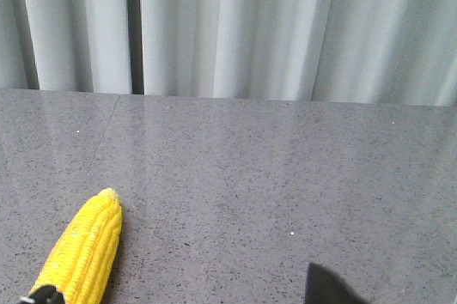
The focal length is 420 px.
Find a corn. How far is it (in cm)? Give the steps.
Position in the image: (77, 265)
Edge pixels: (48, 257), (107, 277)
Apparent size = sqrt((107 - 48)^2 + (277 - 257)^2) = 62 px
Actual size: about 4.8 cm
Distance from the camera = focal length * actual size / apparent size = 420 * 4.8 / 62 = 32.5 cm
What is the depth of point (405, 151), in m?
0.56
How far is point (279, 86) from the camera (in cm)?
69.4
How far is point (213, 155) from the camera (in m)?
0.54
